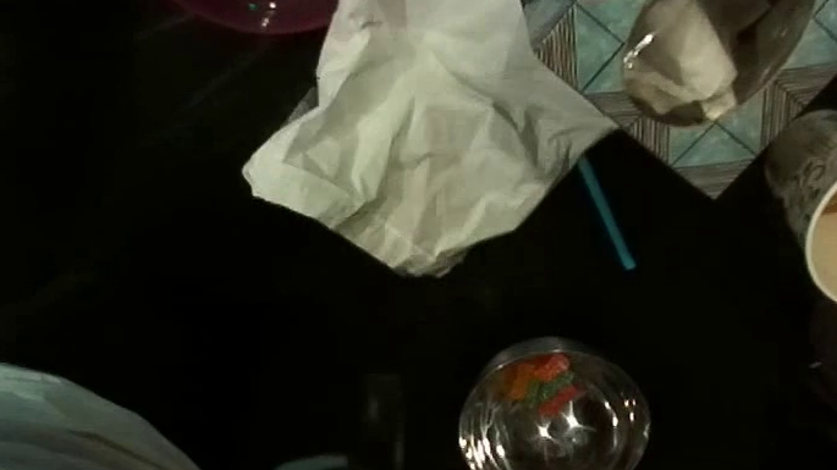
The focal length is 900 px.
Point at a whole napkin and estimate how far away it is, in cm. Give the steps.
Position in the image: (431, 149)
Edge pixels: (330, 29), (575, 159)
Size in the image = √((575 - 330)² + (159 - 29)²) = 277 px
Actual size ≈ 15.3 cm
Depth = focal length × actual size / size in the image = 900 × 15.3 / 277 = 49.7 cm
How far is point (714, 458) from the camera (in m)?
0.656
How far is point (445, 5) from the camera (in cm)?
49.1
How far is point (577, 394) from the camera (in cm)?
60.2
